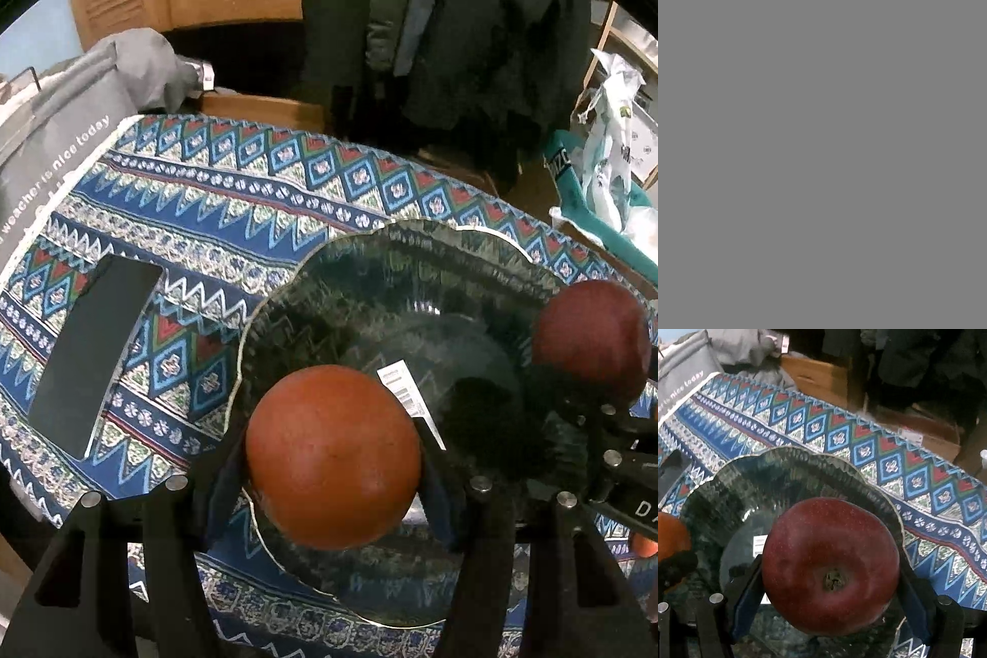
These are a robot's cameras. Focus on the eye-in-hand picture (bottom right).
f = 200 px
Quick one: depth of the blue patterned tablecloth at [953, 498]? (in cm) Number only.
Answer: 18.4
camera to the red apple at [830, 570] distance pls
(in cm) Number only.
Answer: 7.3
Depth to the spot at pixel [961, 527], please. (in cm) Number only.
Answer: 15.7
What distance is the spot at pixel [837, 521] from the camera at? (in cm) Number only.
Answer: 7.8
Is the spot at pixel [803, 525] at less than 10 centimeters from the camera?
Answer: yes
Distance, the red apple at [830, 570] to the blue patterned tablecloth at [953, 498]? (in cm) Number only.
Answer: 17.9
